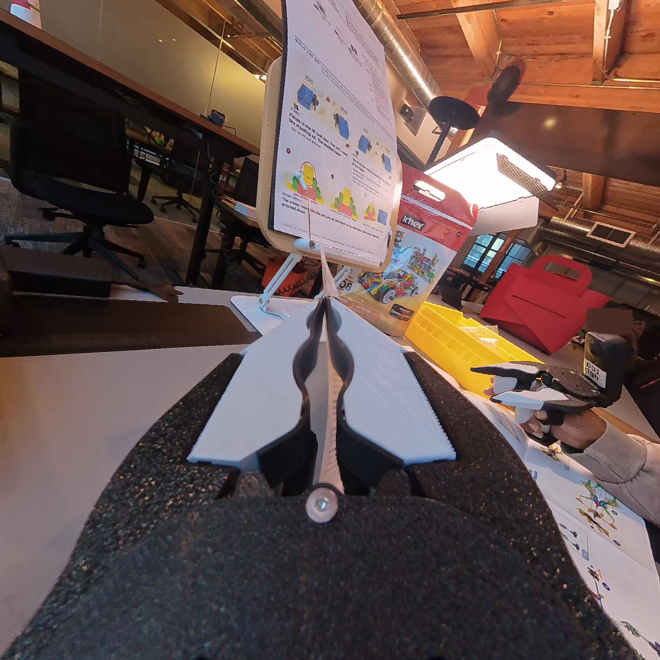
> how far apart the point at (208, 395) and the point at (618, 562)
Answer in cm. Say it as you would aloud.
Fifty-one centimetres.
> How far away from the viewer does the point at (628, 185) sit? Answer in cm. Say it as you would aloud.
Four hundred eighty-eight centimetres.
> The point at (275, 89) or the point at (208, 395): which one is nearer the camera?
The point at (208, 395).
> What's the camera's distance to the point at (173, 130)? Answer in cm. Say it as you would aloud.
One hundred twenty-eight centimetres.
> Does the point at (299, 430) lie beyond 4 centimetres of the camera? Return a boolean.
True
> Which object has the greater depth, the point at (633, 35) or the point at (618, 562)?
The point at (633, 35).
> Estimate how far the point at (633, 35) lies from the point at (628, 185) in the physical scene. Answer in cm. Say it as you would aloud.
Three hundred thirty centimetres.
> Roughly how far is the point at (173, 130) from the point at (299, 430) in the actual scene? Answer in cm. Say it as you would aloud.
One hundred seventy centimetres.
